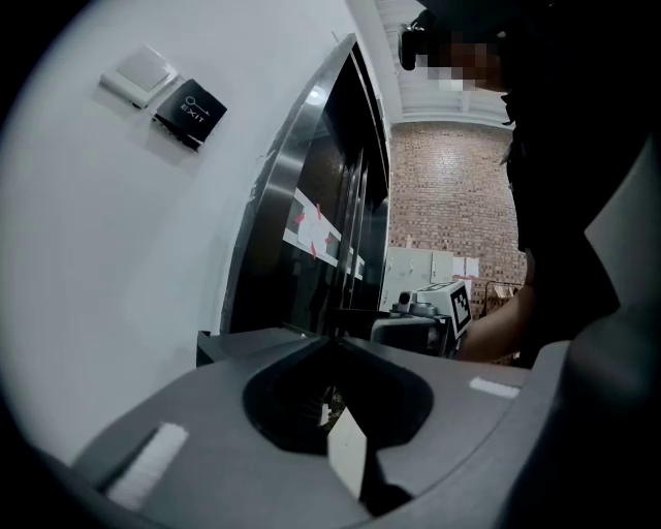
The distance between the lens and the surface at column 300, row 320 is 34.7 cm.
